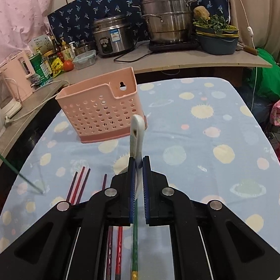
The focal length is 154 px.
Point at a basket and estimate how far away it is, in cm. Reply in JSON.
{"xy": [101, 111], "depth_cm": 33.3}
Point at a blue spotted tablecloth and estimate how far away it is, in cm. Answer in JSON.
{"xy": [212, 130], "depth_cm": 32.4}
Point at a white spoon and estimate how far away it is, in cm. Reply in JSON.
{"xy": [137, 128], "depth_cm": 10.8}
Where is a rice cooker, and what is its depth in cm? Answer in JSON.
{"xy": [111, 35], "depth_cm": 79.2}
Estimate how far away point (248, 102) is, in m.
0.793
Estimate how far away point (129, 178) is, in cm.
9.1
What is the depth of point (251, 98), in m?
0.757
